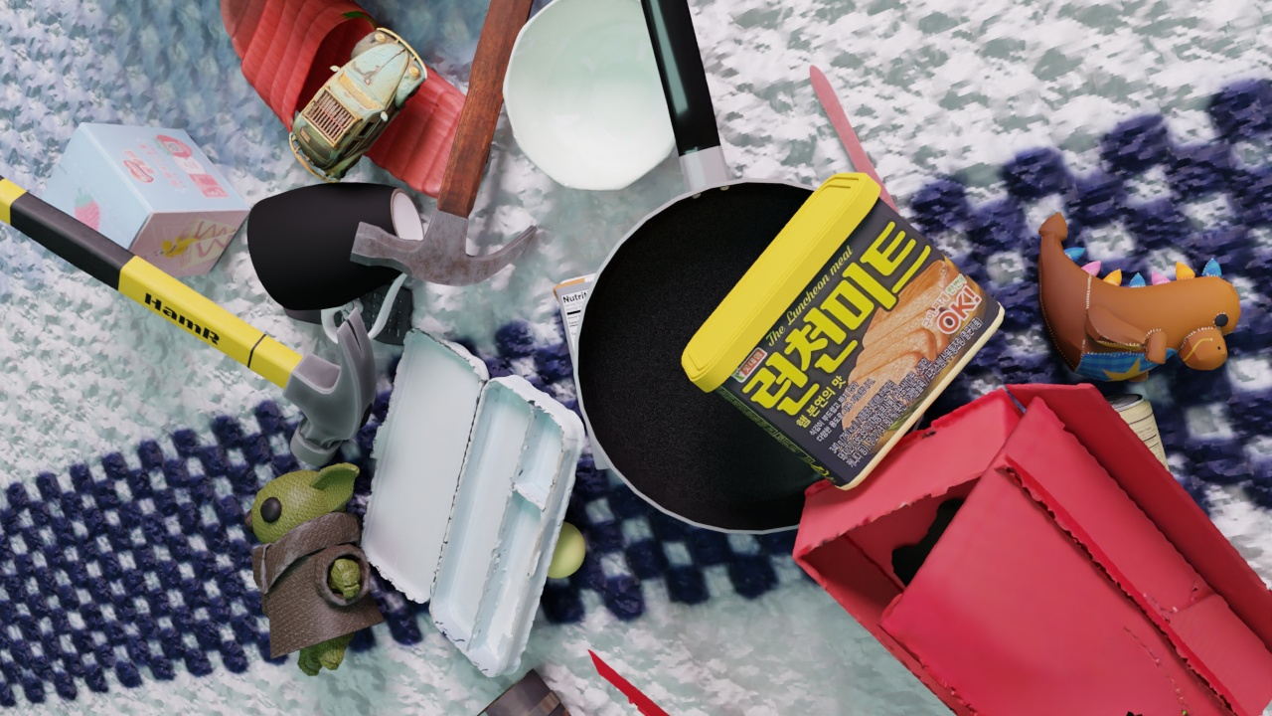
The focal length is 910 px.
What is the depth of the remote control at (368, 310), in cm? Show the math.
Opposite edges: (285, 313), (405, 280)
Physical size parallel to the image plane ≈ 9.6 cm
Size in pixels = √((405 − 285)² + (313 − 280)²) = 124 px
Depth = focal length × physical size ÷ size in pixels = 910 × 9.6 ÷ 124 = 70.5 cm
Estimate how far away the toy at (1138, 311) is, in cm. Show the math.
Opposite edges: (1039, 296), (1239, 297)
Physical size parallel to the image plane ≈ 10.6 cm
Size in pixels = √((1239 − 1039)² + (297 − 296)²) = 200 px
Depth = focal length × physical size ÷ size in pixels = 910 × 10.6 ÷ 200 = 48.2 cm
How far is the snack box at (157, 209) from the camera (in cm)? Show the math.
Opposite edges: (70, 138), (234, 235)
Physical size parallel to the image plane ≈ 14.7 cm
Size in pixels = √((234 − 70)² + (235 − 138)²) = 191 px
Depth = focal length × physical size ÷ size in pixels = 910 × 14.7 ÷ 191 = 70.0 cm
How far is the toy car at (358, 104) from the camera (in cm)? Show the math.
Opposite edges: (405, 41), (303, 165)
Physical size parallel to the image plane ≈ 10.4 cm
Size in pixels = √((405 − 303)² + (165 − 41)²) = 161 px
Depth = focal length × physical size ÷ size in pixels = 910 × 10.4 ÷ 161 = 58.8 cm
